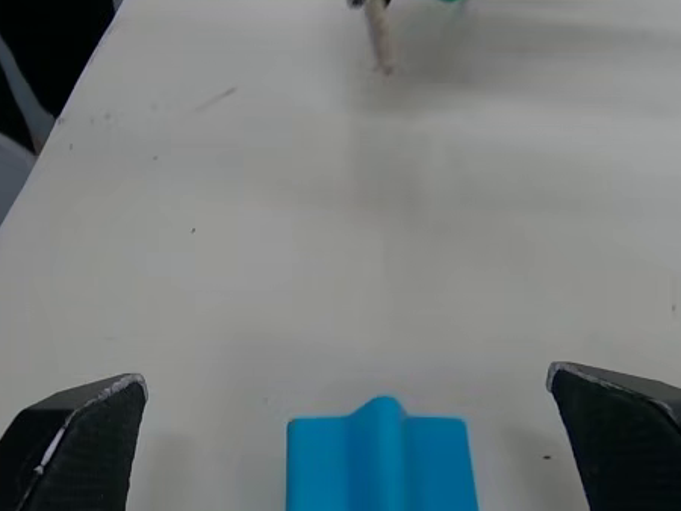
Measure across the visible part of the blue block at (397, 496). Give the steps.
True span ≈ 3.0 cm
Edge pixels: (286, 496), (475, 496)
Span in the image = 475 − 286 = 189 px
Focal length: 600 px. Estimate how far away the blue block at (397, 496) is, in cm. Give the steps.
Distance from the camera = focal length × true span / span in the image = 600 × 3.0 / 189 = 9.5 cm
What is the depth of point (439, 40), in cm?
18.6
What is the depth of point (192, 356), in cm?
13.3
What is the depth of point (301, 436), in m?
0.099
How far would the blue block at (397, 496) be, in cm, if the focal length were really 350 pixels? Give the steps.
Distance from the camera = focal length × true span / span in the image = 350 × 3.0 / 189 = 5.6 cm
